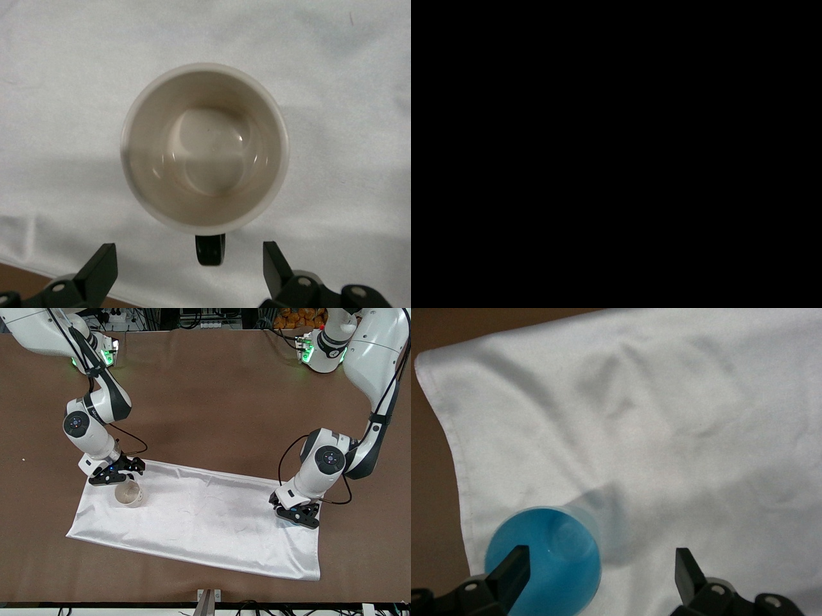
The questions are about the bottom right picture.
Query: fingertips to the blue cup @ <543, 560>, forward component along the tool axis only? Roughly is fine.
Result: The blue cup @ <543, 560>: 2 inches.
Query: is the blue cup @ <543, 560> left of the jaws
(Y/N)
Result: Y
